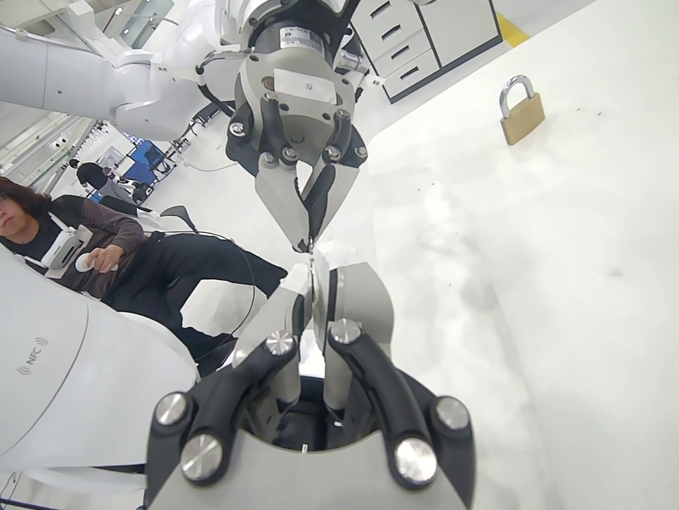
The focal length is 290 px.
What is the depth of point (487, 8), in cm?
152.5
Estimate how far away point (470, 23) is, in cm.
159.1
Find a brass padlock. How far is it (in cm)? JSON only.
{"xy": [525, 117], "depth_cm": 28.8}
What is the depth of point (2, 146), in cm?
361.7
